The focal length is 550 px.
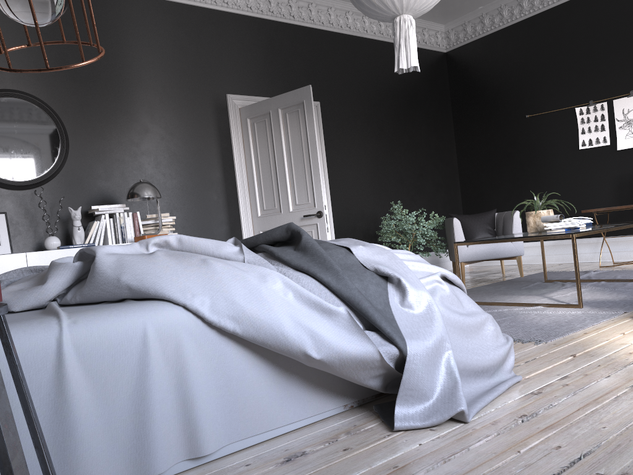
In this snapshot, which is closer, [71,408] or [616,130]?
[71,408]

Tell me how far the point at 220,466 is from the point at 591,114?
23.5ft

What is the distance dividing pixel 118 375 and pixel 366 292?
0.98 metres

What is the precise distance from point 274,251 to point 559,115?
6.59 metres

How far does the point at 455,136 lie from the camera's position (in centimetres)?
898

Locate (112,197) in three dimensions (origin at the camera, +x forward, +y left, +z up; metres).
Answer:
(5.55, 2.07, 0.52)

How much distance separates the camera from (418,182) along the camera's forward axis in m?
8.39

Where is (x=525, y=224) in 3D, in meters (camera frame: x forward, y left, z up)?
(8.16, -3.12, 0.35)

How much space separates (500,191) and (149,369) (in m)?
7.58

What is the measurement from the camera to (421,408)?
6.70 ft

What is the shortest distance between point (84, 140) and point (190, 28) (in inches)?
72.1

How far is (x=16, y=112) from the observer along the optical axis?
16.5ft

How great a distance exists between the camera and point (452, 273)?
2.57m

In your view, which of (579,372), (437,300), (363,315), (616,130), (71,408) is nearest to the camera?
(71,408)

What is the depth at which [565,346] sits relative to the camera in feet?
9.81

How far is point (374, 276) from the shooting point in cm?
231

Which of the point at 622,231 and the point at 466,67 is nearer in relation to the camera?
the point at 622,231

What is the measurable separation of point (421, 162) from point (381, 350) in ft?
22.4

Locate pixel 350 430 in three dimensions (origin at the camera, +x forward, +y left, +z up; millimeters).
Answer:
(2065, -127, -687)

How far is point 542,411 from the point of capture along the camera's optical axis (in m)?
2.06

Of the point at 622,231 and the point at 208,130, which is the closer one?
the point at 208,130

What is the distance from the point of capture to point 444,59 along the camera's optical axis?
29.3 feet

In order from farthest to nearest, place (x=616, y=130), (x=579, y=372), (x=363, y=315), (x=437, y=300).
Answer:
1. (x=616, y=130)
2. (x=579, y=372)
3. (x=437, y=300)
4. (x=363, y=315)
